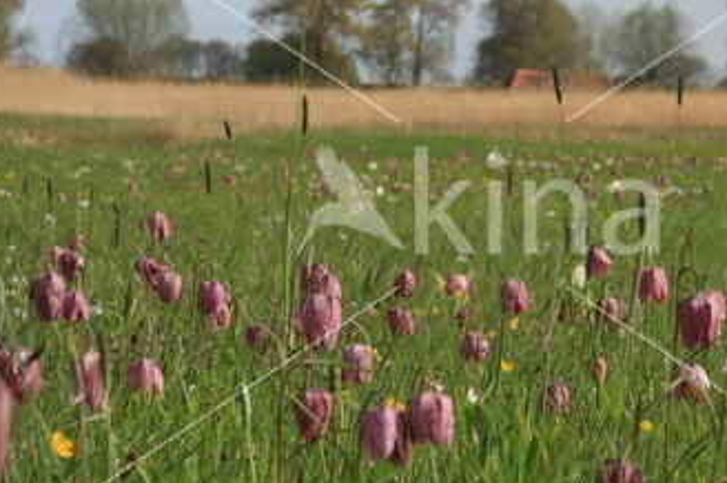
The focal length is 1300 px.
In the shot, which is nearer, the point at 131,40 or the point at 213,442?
the point at 213,442

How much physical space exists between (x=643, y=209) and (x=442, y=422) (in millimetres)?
811

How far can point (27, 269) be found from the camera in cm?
447

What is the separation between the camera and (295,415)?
2.17m

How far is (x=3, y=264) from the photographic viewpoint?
4727 mm

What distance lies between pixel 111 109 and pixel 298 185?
14999 millimetres

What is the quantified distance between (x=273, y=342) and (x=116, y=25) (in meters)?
39.1

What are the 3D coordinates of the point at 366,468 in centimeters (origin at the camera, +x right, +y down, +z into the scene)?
(1, 38, 220)

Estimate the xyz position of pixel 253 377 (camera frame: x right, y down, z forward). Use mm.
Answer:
(-243, 304, 2943)

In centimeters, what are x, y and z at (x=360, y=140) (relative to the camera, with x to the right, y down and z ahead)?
(-4, -130, 1672)

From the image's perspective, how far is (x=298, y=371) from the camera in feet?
9.16

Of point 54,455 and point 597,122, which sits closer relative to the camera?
point 54,455

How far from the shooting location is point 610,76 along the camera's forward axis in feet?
57.7

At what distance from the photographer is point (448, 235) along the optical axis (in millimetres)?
6221

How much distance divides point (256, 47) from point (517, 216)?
134ft

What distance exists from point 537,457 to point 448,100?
2084cm

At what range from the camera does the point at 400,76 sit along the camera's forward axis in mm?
40060

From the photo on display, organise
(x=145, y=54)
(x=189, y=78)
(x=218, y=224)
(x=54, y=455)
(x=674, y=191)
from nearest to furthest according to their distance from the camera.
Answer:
(x=54, y=455) → (x=218, y=224) → (x=674, y=191) → (x=189, y=78) → (x=145, y=54)

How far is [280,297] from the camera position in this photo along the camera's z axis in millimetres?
3777

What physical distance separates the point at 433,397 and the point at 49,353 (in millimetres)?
1361

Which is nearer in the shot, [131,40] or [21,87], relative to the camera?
[21,87]

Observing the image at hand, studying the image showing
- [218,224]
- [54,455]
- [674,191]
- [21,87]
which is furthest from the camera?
[21,87]

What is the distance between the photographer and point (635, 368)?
305cm
